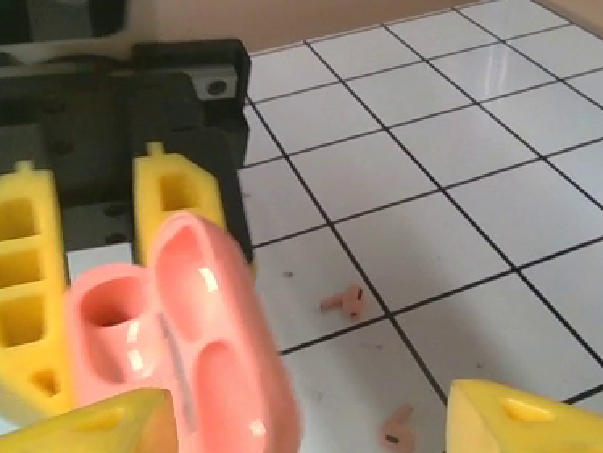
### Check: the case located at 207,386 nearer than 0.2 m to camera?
yes

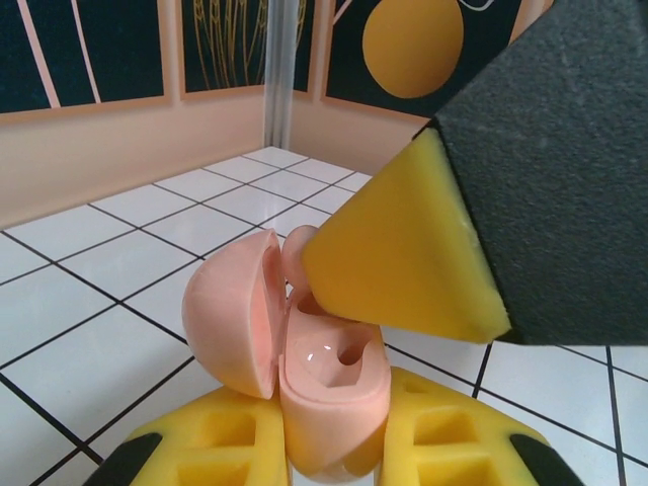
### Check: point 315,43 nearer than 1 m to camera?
yes

